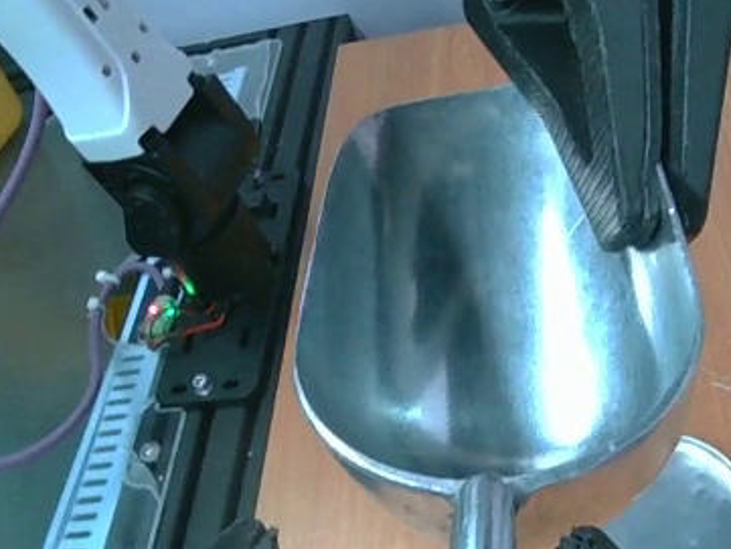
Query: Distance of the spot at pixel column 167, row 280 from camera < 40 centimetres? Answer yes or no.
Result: No.
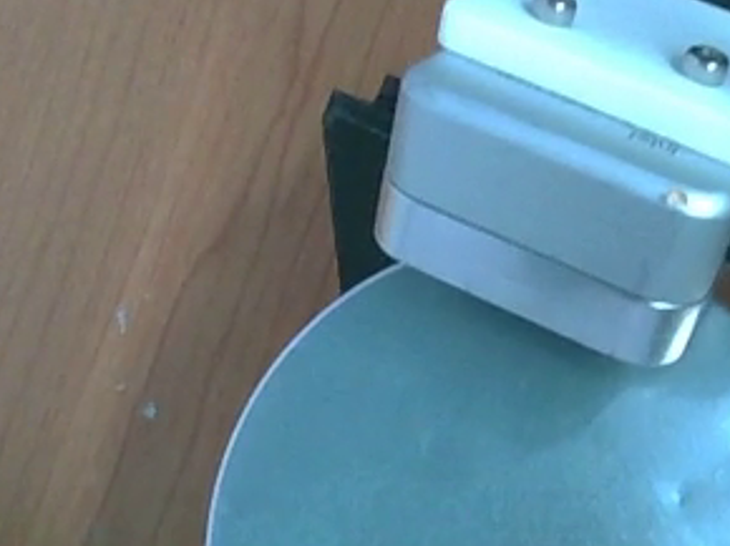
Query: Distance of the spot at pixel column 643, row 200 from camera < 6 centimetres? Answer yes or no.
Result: No.
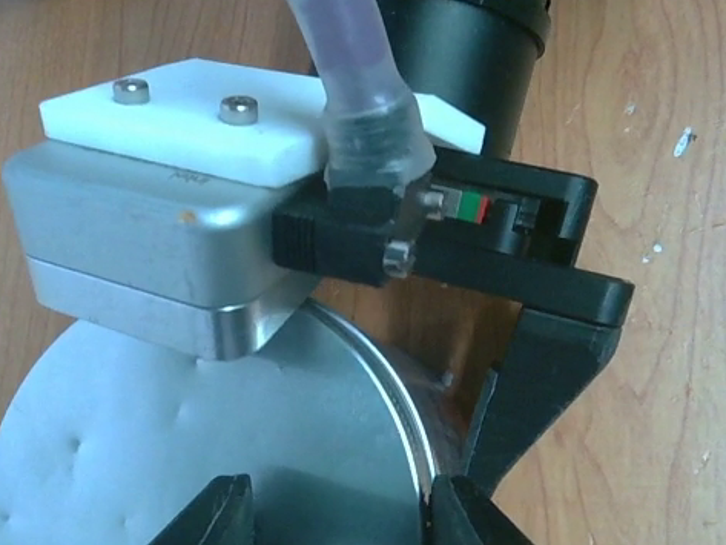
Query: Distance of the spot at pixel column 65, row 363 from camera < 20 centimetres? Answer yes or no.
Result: Yes.
